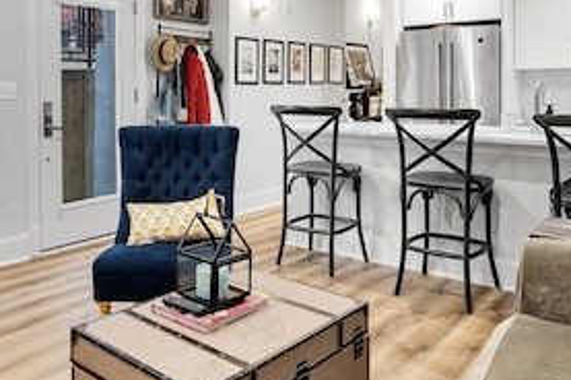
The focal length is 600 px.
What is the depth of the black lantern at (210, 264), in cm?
178.9
